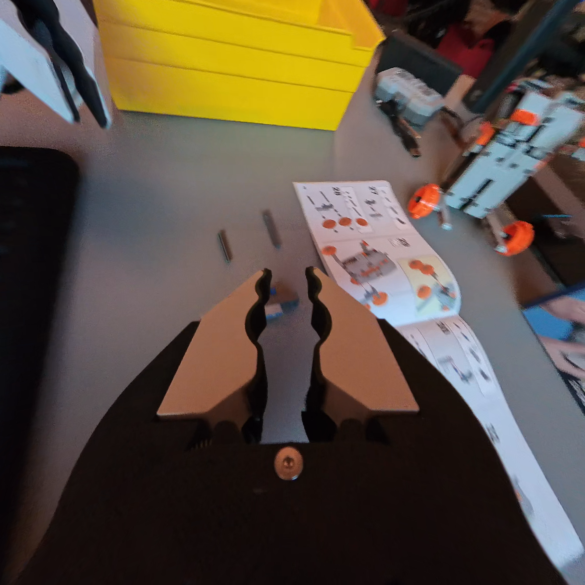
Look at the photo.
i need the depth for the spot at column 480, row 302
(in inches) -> 10.2
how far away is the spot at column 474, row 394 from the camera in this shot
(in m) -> 0.208
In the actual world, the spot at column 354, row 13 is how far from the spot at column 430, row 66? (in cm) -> 17.8
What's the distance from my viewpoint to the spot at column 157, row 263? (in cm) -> 20.7
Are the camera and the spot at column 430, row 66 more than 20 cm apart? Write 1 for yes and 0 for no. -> 1
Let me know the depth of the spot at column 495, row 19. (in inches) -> 83.7
